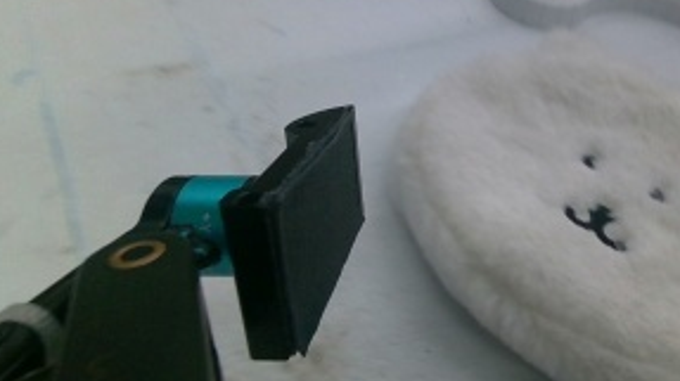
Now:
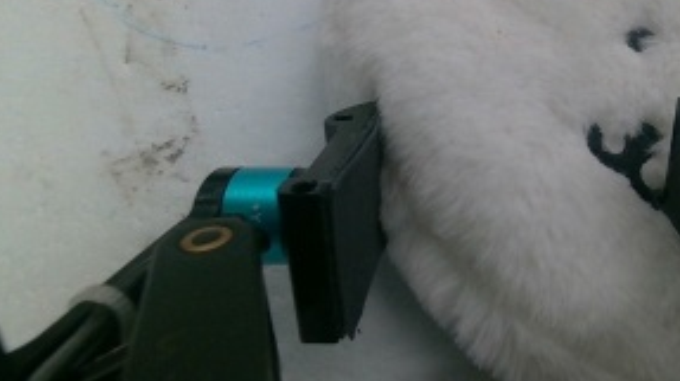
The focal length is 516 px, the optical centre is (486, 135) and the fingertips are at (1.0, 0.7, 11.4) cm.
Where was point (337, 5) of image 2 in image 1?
[409, 142]
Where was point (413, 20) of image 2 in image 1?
[456, 150]
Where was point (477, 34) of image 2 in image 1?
[492, 159]
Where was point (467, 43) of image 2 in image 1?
[487, 164]
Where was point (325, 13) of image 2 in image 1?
[400, 147]
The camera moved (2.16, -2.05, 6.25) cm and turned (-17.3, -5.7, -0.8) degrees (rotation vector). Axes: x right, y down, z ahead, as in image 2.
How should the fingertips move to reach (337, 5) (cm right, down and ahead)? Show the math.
In image 1: (409, 142)
Lens distortion: small
With the camera's turn undone = (409, 142) rotated by (17.3, 5.7, 0.8) degrees = (460, -18)
Shift in x = 460 − 337 = 123 px
Pixels from centre = 460 − 486 = -26 px
Depth = (focal length × move right − pixels from centre × move ahead) / shift = (516 × 2.16 − (-26) × 6.25) / 123 = (1114.56 − (-162.5)) / 123 = 1277.06 / 123 = 10.4 cm
Right of the camera = (x − centre x) × depth / focal length = (337 − 486) × 10.4 / 516 = -3.0 cm
Down from the camera = (y − centre y) × depth / focal length = (5 − 135) × 10.4 / 516 = -2.6 cm
Offset = (right, down, depth) − fingertips = (-3.0, -2.6, 10.4) − (1.0, 0.7, 11.4) = (-4.0, -3.3, -1.0) cm
Would closing now pinch that exact spot? no
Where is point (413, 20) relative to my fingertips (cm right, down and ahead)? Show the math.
In image 1: (456, 150)
Lens distortion: small
With the camera's turn undone = (456, 150) rotated by (17.3, 5.7, 0.8) degrees = (509, -10)
Shift in x = 509 − 413 = 96 px
Pixels from centre = 509 − 486 = 23 px
Depth = (focal length × move right − pixels from centre × move ahead) / shift = (516 × 2.16 − 23 × 6.25) / 96 = (1114.56 − 143.75) / 96 = 970.81 / 96 = 10.1 cm
Right of the camera = (x − centre x) × depth / focal length = (413 − 486) × 10.1 / 516 = -1.4 cm
Down from the camera = (y − centre y) × depth / focal length = (20 − 135) × 10.1 / 516 = -2.3 cm
Offset = (right, down, depth) − fingertips = (-1.4, -2.3, 10.1) − (1.0, 0.7, 11.4) = (-2.4, -3.0, -1.3) cm
Would closing now pinch that exact spot? no
